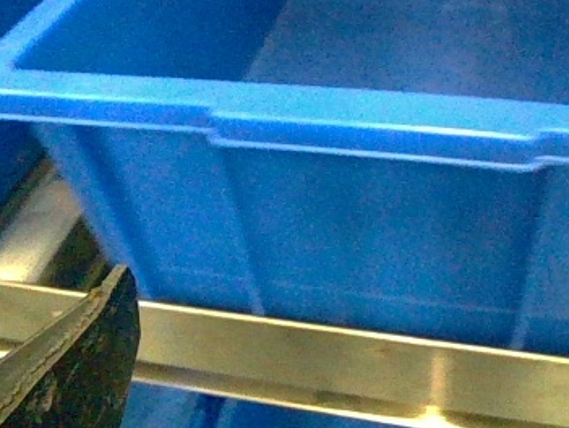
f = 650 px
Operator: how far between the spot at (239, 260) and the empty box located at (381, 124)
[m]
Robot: 0.132 m
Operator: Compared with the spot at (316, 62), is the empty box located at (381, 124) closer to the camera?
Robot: yes
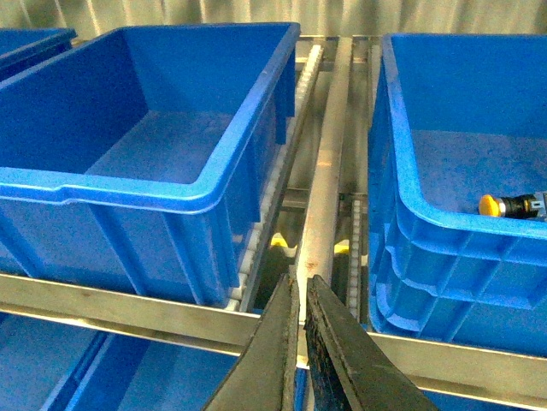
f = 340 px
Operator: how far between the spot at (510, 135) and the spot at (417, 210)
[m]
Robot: 0.519 m
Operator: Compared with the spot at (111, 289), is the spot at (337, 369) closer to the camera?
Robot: yes
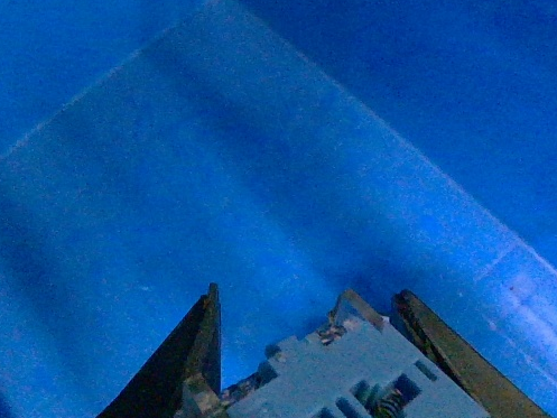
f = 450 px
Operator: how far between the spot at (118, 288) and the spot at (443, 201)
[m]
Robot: 0.196 m
